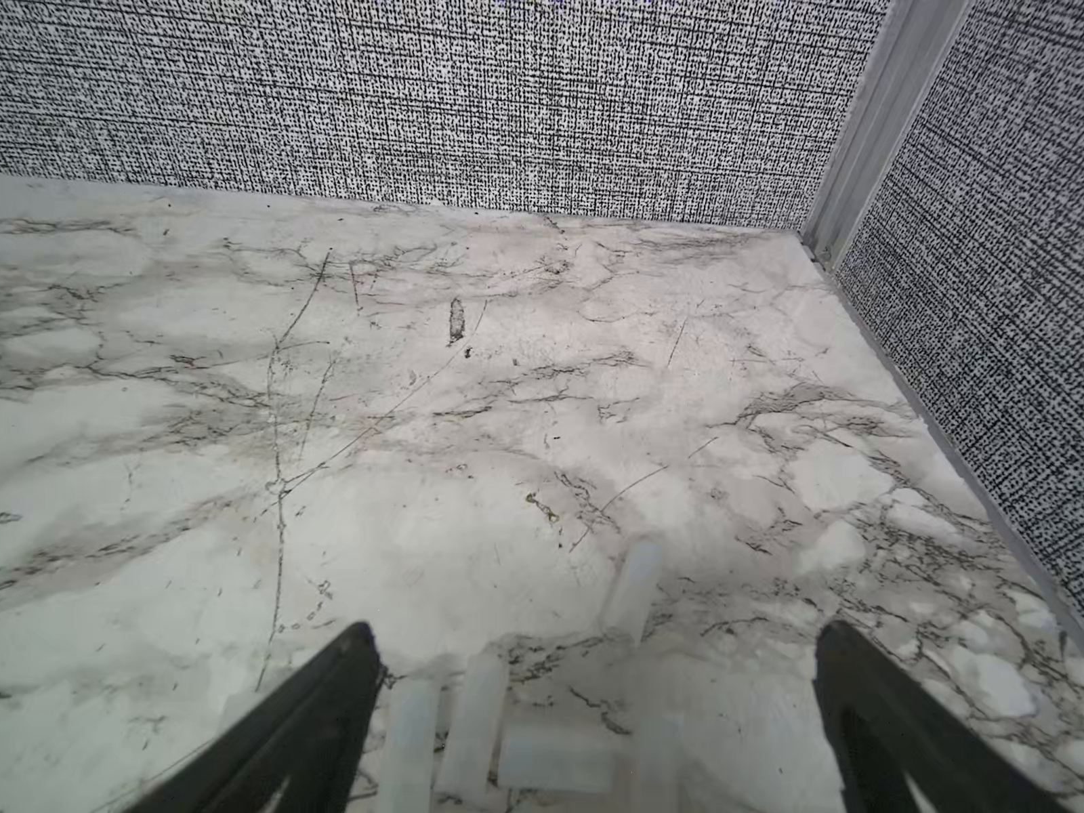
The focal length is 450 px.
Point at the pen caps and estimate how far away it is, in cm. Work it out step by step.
Pixel: (471, 719)
Endpoints: (451, 716), (501, 727)
Apparent size = √((501 - 451)² + (727 - 716)²) = 51 px
Physical size ≈ 1.7 cm
Depth = focal length · physical size / apparent size = 450 · 1.7 / 51 = 15.0 cm
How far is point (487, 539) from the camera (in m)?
0.20
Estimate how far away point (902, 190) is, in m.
0.38
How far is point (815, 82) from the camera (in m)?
0.39
